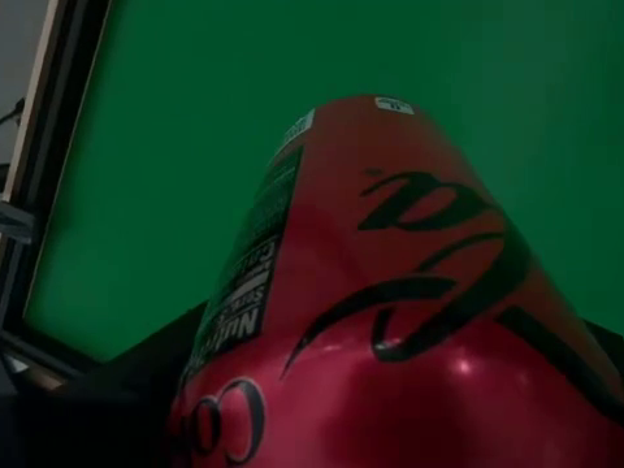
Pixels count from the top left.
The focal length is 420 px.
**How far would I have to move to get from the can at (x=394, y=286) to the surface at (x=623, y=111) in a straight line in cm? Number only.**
27.7

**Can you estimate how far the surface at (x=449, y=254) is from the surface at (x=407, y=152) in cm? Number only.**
3.5

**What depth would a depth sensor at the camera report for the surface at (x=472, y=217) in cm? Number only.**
7.3

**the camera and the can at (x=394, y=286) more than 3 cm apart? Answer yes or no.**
yes

